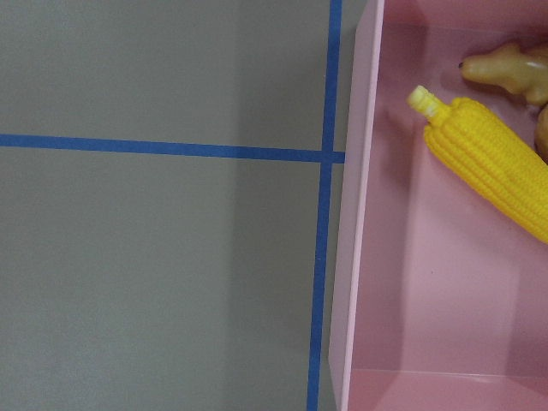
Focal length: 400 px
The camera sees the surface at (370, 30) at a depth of 25.4 centimetres.
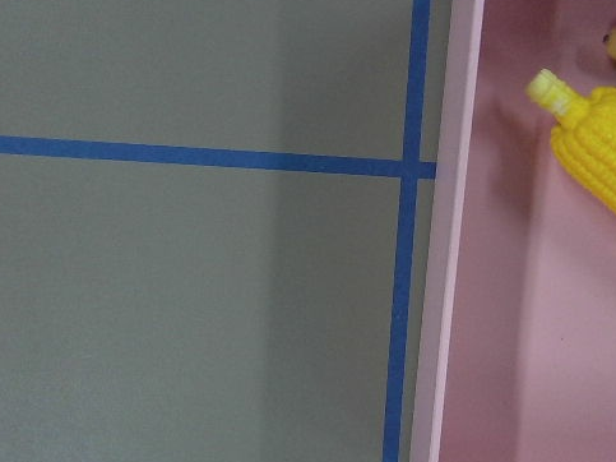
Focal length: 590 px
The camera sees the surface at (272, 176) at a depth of 34.9 centimetres.
